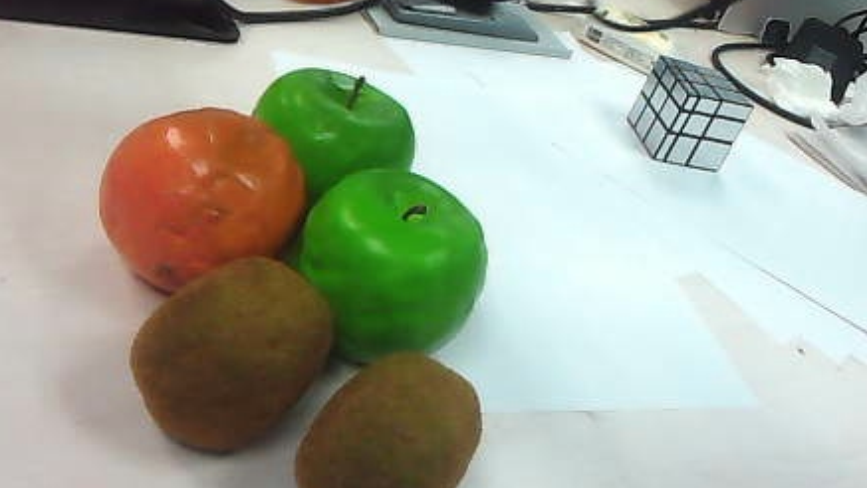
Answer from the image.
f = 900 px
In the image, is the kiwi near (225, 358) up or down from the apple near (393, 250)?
down

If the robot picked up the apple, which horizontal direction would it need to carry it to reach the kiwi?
left

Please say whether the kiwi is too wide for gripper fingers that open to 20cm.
no

